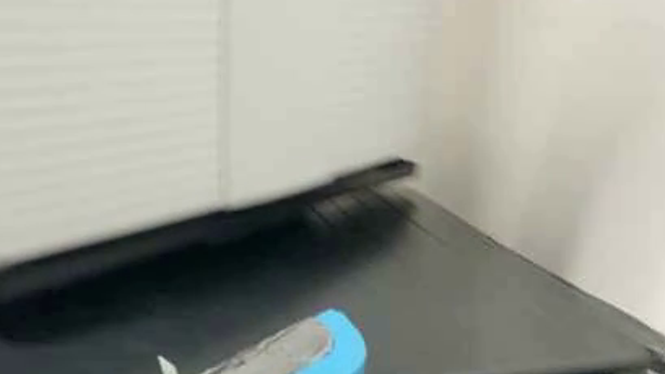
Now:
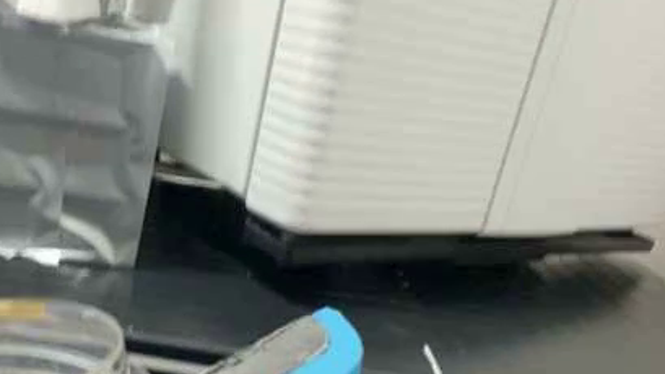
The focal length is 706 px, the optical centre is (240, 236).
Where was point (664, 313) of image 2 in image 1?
[429, 241]
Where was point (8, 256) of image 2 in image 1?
out of view
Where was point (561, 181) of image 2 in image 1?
[298, 131]
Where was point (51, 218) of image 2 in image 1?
out of view
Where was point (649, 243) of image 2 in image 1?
[413, 167]
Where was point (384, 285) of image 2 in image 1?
[133, 288]
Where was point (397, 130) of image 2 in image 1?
[80, 121]
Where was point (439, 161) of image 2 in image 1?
[147, 144]
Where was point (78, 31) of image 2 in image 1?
out of view
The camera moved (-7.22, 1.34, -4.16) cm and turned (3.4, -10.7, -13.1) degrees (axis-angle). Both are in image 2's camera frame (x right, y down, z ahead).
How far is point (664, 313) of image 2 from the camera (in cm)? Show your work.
In image 1: (429, 241)
Lens distortion: too large to triangulate
Depth ≈ 41.5 cm
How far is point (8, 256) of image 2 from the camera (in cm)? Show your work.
In image 1: out of view, so can't triangulate
Depth ≈ 34.4 cm
